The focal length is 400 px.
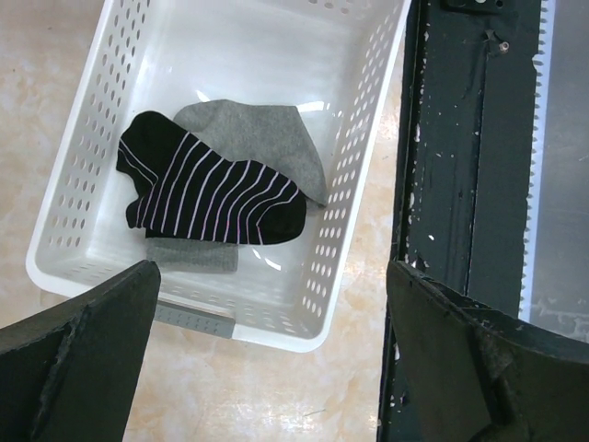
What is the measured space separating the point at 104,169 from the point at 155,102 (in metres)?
0.075

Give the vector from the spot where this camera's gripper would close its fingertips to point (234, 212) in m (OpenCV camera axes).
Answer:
(-0.040, -0.026, 0.170)

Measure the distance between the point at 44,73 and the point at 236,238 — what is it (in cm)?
22.2

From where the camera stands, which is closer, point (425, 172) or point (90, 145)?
point (90, 145)

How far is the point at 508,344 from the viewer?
0.076 metres

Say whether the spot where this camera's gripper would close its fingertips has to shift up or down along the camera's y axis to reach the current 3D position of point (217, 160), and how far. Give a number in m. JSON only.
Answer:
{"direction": "up", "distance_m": 0.066}

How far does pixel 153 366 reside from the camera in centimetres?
33.8

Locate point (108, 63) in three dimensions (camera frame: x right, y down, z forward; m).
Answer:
(-0.136, -0.115, 0.281)

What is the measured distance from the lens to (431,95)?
383 mm

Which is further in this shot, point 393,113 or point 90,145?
point 393,113

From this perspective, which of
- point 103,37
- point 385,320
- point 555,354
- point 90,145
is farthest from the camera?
point 385,320

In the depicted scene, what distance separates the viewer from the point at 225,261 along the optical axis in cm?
34.1

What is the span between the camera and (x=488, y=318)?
0.094m

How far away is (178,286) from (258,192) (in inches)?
4.11

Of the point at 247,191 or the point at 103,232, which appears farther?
the point at 103,232

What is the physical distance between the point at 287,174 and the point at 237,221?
2.35 inches

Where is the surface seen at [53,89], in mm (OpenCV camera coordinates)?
(-210, -114, 332)

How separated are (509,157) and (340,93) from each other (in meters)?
0.174

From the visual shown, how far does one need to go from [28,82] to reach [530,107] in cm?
46.3

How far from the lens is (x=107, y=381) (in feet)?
0.331

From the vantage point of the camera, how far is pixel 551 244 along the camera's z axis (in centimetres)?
39.6

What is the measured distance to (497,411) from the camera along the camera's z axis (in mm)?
79

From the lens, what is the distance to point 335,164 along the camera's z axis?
0.357 m

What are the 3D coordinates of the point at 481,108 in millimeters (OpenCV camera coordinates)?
(178, -108, 389)

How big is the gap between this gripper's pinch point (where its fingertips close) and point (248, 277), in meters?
0.209

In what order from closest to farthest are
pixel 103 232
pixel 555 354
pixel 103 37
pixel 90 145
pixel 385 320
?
pixel 555 354 < pixel 103 37 < pixel 90 145 < pixel 103 232 < pixel 385 320

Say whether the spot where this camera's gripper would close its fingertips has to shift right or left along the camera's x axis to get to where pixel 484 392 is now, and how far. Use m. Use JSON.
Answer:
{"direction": "right", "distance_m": 0.048}
